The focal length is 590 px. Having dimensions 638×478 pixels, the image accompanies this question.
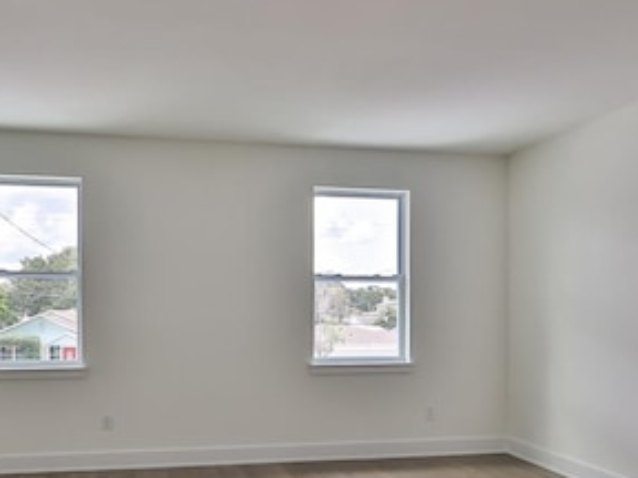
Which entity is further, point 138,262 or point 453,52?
point 138,262

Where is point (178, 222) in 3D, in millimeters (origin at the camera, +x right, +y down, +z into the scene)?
(-1093, -113, 4518)

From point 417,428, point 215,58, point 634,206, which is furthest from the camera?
point 417,428

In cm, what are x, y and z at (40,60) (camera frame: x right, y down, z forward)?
(-144, -90, 306)

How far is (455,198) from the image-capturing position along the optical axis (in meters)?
5.20

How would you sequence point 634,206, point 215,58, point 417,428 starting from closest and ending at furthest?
point 215,58 < point 634,206 < point 417,428

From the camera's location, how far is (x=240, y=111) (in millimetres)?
3983

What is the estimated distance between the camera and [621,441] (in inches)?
156

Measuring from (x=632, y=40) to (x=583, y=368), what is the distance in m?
2.20

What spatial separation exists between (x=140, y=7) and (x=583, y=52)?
7.14 feet

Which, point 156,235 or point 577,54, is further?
point 156,235

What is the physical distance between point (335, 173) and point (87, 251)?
80.4 inches

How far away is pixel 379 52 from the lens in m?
3.18

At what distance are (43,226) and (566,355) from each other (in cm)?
398

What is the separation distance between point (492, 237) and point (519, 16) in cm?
262

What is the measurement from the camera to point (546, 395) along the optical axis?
469cm

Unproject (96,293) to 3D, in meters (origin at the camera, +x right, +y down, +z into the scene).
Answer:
(-1.68, 0.41, 4.28)

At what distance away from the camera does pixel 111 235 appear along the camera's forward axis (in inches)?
172

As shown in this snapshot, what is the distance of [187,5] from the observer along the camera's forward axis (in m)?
2.62

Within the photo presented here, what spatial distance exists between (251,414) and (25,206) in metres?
2.33

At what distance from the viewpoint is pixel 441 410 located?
493 cm

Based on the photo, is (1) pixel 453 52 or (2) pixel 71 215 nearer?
(1) pixel 453 52

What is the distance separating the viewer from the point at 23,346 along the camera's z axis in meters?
4.13
